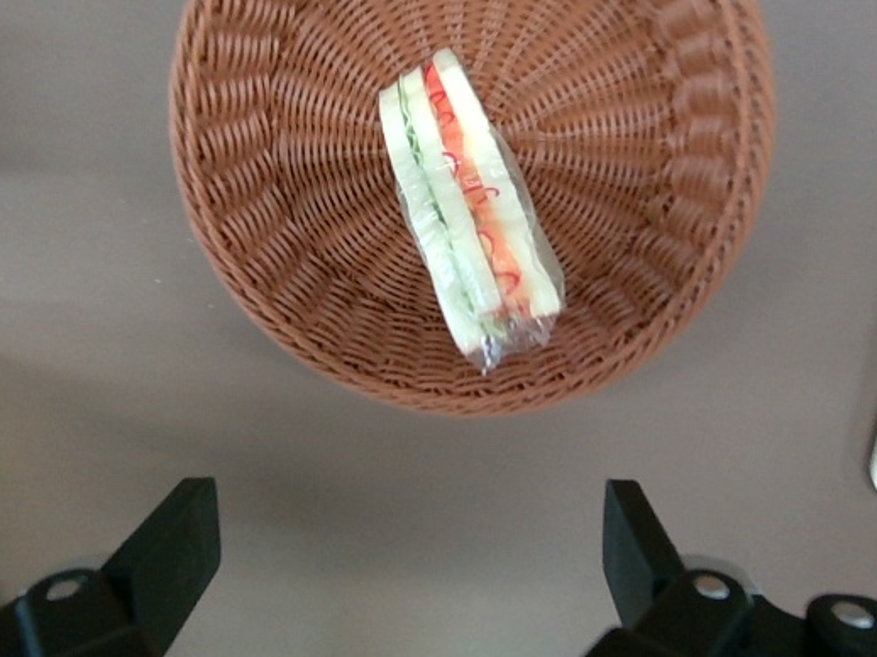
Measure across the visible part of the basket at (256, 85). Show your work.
True span ~ 29.4 cm
Edges: (171, 138), (771, 138)
Span in the image = 771 - 171 = 600 px
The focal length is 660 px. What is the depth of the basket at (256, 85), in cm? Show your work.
Distance = focal length * true span / span in the image = 660 * 29.4 / 600 = 32.3 cm
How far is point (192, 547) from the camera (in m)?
0.134
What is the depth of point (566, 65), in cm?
35.1
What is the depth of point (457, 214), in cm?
29.7
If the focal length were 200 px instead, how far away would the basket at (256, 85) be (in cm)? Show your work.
Distance = focal length * true span / span in the image = 200 * 29.4 / 600 = 9.8 cm
